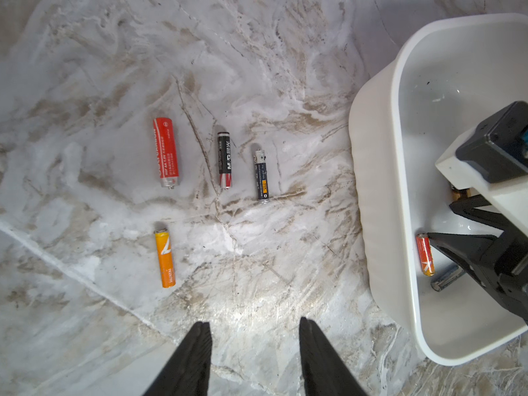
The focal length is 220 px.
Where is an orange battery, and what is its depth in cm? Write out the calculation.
Pixel: (162, 235)
Endpoints: (161, 230), (169, 286)
Size in pixels = √((169 − 161)² + (286 − 230)²) = 57 px
True size ≈ 4.3 cm
Distance = focal length × true size / size in pixels = 220 × 4.3 / 57 = 16.6 cm
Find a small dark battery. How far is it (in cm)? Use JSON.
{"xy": [258, 155], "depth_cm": 18.7}
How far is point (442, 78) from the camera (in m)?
0.21
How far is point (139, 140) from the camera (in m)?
0.17
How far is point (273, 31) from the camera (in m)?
0.19
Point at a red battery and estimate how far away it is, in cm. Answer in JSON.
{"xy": [164, 134], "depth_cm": 16.4}
